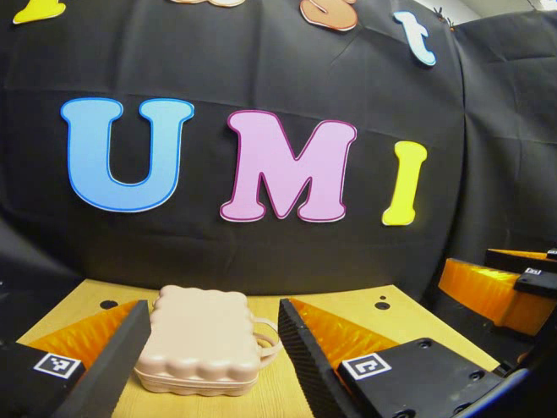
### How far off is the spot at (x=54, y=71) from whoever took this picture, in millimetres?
428

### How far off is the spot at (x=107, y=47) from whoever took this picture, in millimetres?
460

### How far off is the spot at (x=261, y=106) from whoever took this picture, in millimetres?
637

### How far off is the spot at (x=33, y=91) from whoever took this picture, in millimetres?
422

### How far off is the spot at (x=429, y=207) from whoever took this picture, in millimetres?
883

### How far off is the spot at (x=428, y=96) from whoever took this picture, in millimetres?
778

